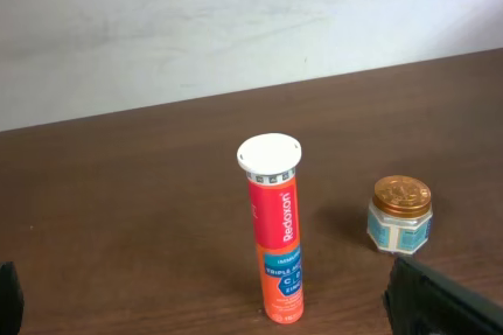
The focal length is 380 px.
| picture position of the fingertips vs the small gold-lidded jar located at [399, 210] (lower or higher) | Lower. |
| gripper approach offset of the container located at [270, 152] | 10.7 cm. |
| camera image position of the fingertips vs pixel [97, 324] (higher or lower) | Higher. |
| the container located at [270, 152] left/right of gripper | Right. |
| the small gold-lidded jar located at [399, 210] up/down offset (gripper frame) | Down: 9.0 cm. |
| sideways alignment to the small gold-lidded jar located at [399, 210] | Right: 13.9 cm. |
